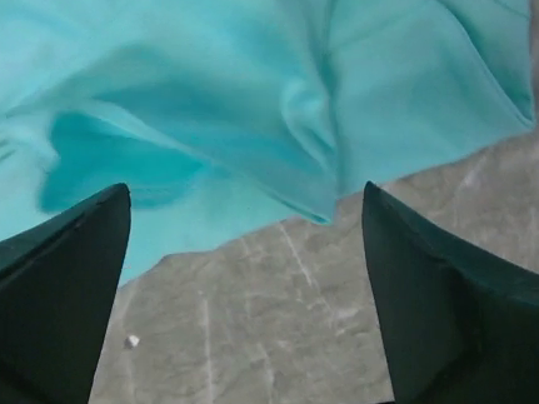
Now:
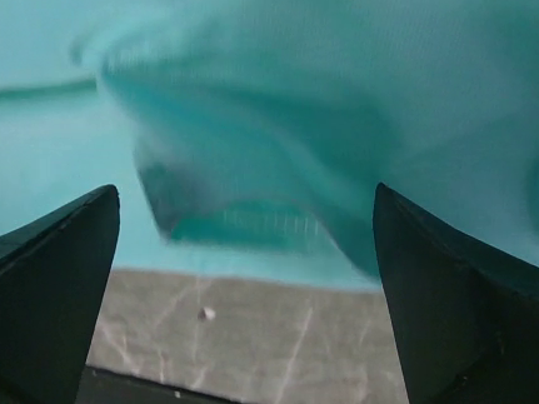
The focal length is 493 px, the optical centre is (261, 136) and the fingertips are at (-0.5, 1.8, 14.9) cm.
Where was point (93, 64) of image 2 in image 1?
[7, 122]
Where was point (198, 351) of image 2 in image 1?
[135, 391]
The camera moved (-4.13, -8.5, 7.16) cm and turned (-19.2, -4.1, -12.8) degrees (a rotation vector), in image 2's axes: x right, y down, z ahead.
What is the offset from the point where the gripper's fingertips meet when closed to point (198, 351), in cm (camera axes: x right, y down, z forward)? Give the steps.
In image 1: (135, 391)
Lens distortion: small
With the camera's turn undone = (135, 391) rotated by (19.2, 4.1, 12.8) degrees = (152, 180)
Parallax in y = 180 - 351 = -171 px
Pixels from centre = 180 - 136 = 44 px
Depth = (focal length · move down - pixels from centre · move ahead) / parallax = (493 · (-8.5) - 44 · 7.16) / (-171) = (-4190.5 - 315.04) / (-171) = -4505.54 / (-171) = 26.3 cm
Right of the camera = (x - centre x) · depth / focal length = (198 - 261) · 26.3 / 493 = -3.4 cm
Down from the camera = (y - centre y) · depth / focal length = (351 - 136) · 26.3 / 493 = 11.5 cm
From the fingertips = (right, down, depth) - fingertips = (-3.4, 11.5, 26.3) - (-0.5, 1.8, 14.9) = (-2.9, 9.7, 11.4) cm
Between the fingers? no
